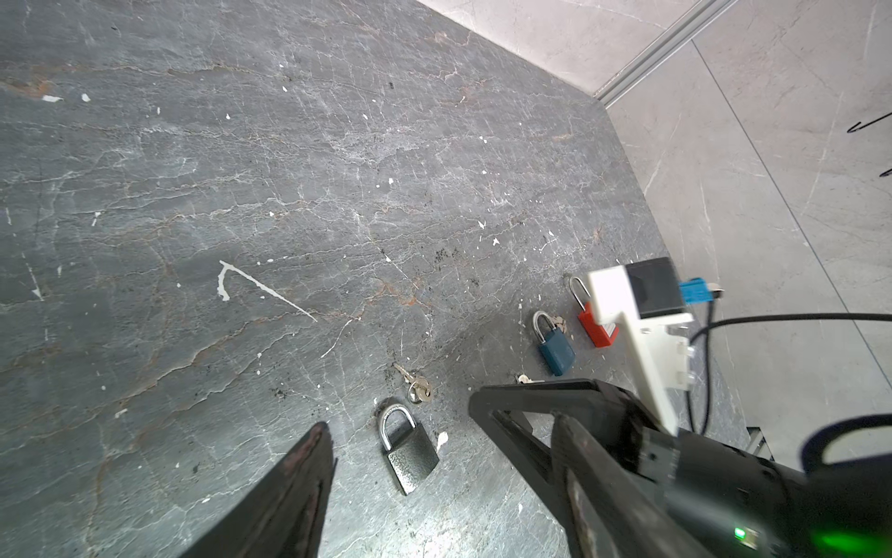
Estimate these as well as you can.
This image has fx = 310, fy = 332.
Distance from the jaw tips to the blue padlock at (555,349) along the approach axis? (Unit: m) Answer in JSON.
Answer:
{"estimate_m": 0.194}
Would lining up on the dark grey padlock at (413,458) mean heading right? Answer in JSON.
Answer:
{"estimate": false}
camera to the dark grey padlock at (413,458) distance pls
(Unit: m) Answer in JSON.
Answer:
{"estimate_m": 0.215}
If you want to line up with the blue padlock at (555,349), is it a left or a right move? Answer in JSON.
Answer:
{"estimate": "right"}
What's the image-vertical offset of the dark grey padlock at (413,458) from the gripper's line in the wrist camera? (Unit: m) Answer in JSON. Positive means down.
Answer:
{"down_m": 0.120}
